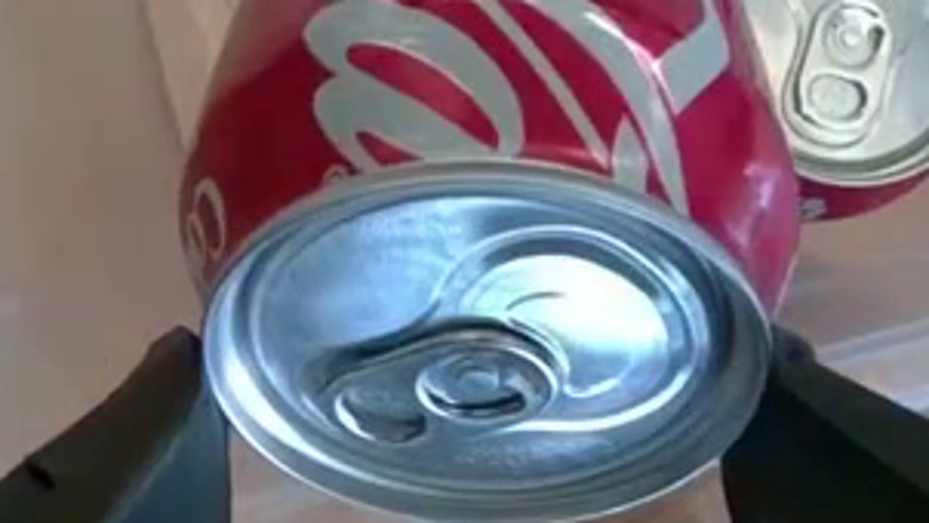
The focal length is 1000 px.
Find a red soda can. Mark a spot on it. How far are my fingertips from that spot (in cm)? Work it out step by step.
Where the fingertips would meet: pixel (492, 403), depth ≈ 10.9 cm
Red soda can: pixel (478, 170), depth ≈ 8.7 cm
Ahead = object depth - fingertip depth = 8.7 - 10.9 = -2.2 cm
Right of the fingertips ≈ -0.3 cm
Down from the fingertips ≈ -2.4 cm
Distance = √(ahead² + right² + down²) = √((-2.2)² + (-0.3)² + (-2.4)²) = 3.3 cm
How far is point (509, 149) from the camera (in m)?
0.088
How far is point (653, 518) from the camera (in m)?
0.307
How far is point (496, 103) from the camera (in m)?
0.090
